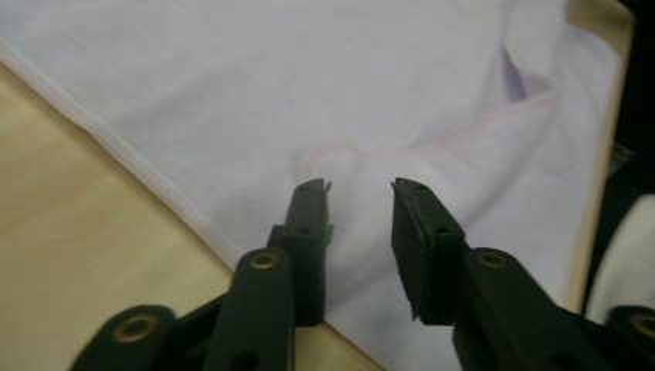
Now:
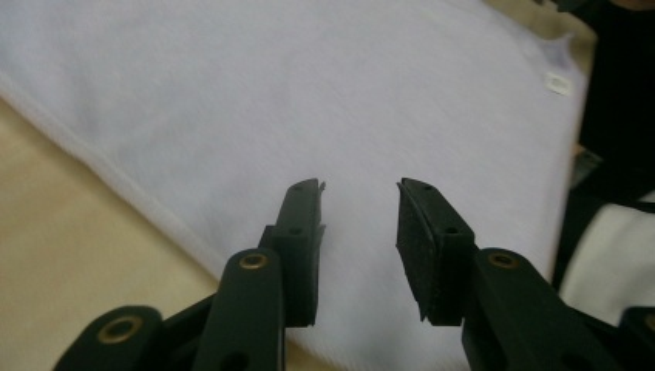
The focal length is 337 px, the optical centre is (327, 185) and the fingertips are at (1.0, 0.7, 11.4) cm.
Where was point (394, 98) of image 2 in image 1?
[411, 76]
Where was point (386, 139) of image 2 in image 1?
[404, 119]
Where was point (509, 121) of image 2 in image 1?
[536, 103]
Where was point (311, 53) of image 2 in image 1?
[324, 30]
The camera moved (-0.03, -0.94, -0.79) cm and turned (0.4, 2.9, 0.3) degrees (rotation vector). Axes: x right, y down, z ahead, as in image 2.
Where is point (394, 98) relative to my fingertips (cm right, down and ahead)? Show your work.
Match in image 1: (411, 76)
Lens distortion: small
Corrected for the turn = (411, 76) rotated by (-0.4, -2.9, -0.3) degrees = (392, 79)
Shift in y = 79 - 98 = -19 px
Pixels from centre = 79 - 185 = -106 px
Depth = (focal length * move down - pixels from centre * move ahead) / shift = (337 * (-0.94) - (-106) * (-0.79)) / (-19) = (-316.78 - 83.74) / (-19) = -400.52 / (-19) = 21.1 cm
Right of the camera = (x - centre x) * depth / focal length = (394 - 327) * 21.1 / 337 = 4.2 cm
Down from the camera = (y - centre y) * depth / focal length = (98 - 185) * 21.1 / 337 = -5.4 cm
From the fingertips = (right, down, depth) - fingertips = (4.2, -5.4, 21.1) - (1.0, 0.7, 11.4) = (3.2, -6.1, 9.7) cm
Is that point where the fingertips would close? no
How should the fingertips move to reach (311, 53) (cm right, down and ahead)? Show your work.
Match in image 1: (324, 30)
Lens distortion: small
Corrected for the turn = (324, 30) rotated by (-0.4, -2.9, -0.3) degrees = (306, 33)
Shift in y = 33 - 53 = -20 px
Pixels from centre = 33 - 185 = -152 px
Depth = (focal length * move down - pixels from centre * move ahead) / shift = (337 * (-0.94) - (-152) * (-0.79)) / (-20) = (-316.78 - 120.08) / (-20) = -436.86 / (-20) = 21.8 cm
Right of the camera = (x - centre x) * depth / focal length = (311 - 327) * 21.8 / 337 = -1.0 cm
Down from the camera = (y - centre y) * depth / focal length = (53 - 185) * 21.8 / 337 = -8.5 cm
From the fingertips = (right, down, depth) - fingertips = (-1.0, -8.5, 21.8) - (1.0, 0.7, 11.4) = (-2.0, -9.2, 10.4) cm
Is that point where the fingertips would close? no
